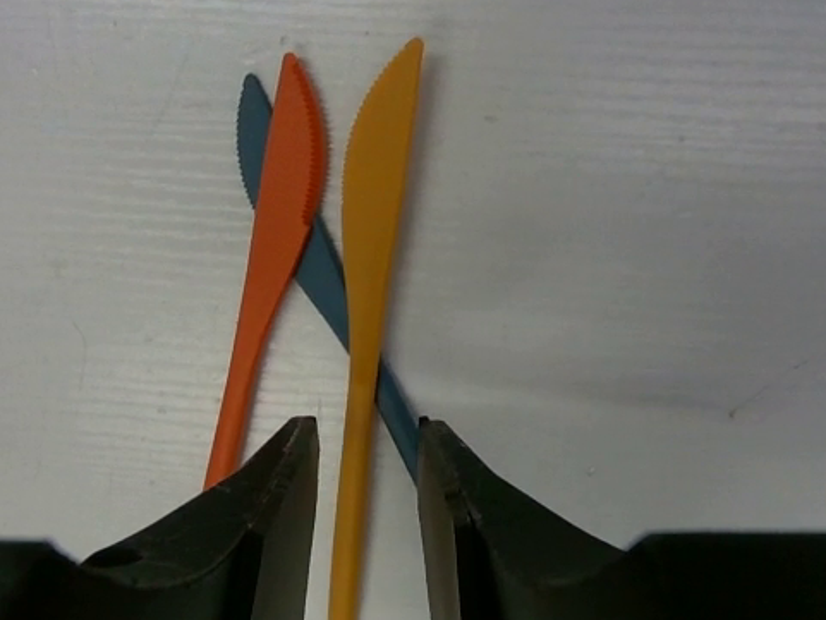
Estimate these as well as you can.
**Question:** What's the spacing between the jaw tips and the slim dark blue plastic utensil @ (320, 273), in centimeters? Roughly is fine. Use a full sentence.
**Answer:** Distance from the claw tips to the slim dark blue plastic utensil @ (320, 273) is estimated at 4 centimeters.

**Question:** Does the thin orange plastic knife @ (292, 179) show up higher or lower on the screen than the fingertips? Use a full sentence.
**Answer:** The thin orange plastic knife @ (292, 179) is higher in the image.

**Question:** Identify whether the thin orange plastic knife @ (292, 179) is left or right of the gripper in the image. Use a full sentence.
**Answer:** Relative to the end effector, the thin orange plastic knife @ (292, 179) falls on the left.

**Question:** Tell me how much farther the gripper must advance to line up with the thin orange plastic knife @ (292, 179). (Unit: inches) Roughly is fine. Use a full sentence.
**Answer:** Looking down the gripper's axis, the fingertips are behind the thin orange plastic knife @ (292, 179) by 2 inches.

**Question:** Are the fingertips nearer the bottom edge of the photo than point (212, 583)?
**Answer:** No.

